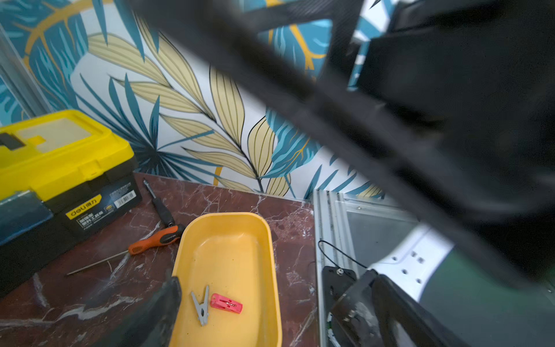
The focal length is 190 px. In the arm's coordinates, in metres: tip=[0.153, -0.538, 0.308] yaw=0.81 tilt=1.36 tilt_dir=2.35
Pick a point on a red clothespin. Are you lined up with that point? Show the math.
Red clothespin: at (222, 302)
Where the gripper would land if it went straight down: below the image
Offset right in the image ~ -0.055 m
Offset up in the image ~ 0.083 m
Image right, in the arm's axes = (cos(yaw), sin(yaw)) = (cos(0.81), sin(0.81)) = (0.689, 0.724)
Image up, in the arm's axes = (-sin(yaw), cos(yaw)) = (-0.724, 0.689)
Move = offset right * image right + offset up * image up = -0.055 * (0.689, 0.724) + 0.083 * (-0.724, 0.689) = (-0.098, 0.017) m
New position = tip + move = (0.153, -0.538) + (-0.098, 0.017) = (0.055, -0.521) m
Distance to move = sqrt((-0.098)**2 + 0.017**2) = 0.099 m
Lined up (within 0.02 m)? 0.099 >= 0.02, so no
